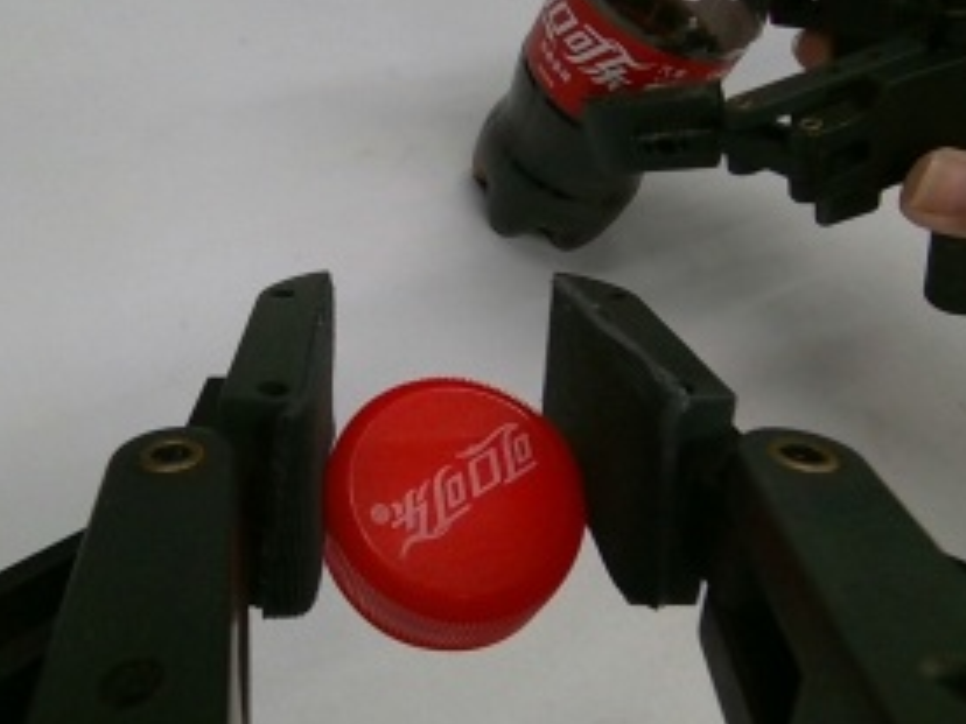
Question: Depth of the red screw cap located at (453, 505) from the viewer?
Options: 213 millimeters | 137 millimeters | 88 millimeters
Answer: 88 millimeters

Question: How wide does the red screw cap located at (453, 505) measure?
Options: 52 millimeters | 30 millimeters
Answer: 30 millimeters

Question: Estimate depth: the bottle located at (600, 78).
Options: 162 millimeters | 228 millimeters | 450 millimeters | 320 millimeters
Answer: 228 millimeters

